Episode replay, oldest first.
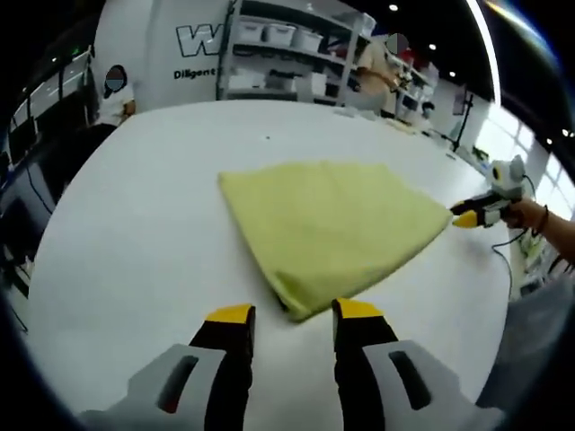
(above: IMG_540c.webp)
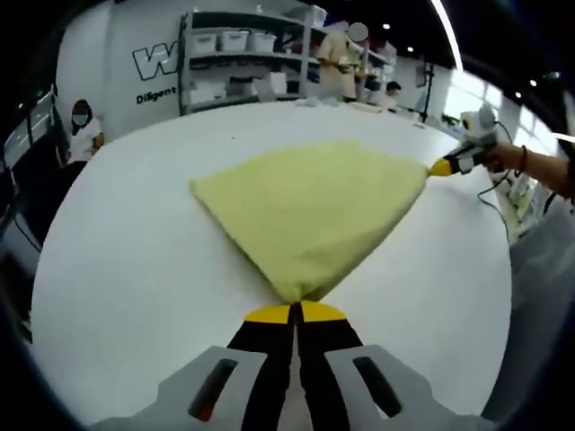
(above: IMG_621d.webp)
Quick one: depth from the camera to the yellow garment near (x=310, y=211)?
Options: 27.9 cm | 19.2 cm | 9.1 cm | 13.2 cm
19.2 cm
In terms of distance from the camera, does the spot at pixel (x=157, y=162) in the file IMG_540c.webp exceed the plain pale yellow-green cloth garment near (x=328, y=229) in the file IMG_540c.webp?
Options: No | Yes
Yes
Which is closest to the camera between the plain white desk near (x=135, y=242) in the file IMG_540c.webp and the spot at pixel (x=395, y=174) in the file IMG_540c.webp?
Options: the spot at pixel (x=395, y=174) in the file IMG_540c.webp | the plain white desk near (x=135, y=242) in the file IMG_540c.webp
the plain white desk near (x=135, y=242) in the file IMG_540c.webp
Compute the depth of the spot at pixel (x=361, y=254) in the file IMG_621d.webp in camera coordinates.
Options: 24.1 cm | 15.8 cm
15.8 cm
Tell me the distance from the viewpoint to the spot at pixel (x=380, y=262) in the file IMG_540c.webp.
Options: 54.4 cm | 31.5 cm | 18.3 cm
18.3 cm
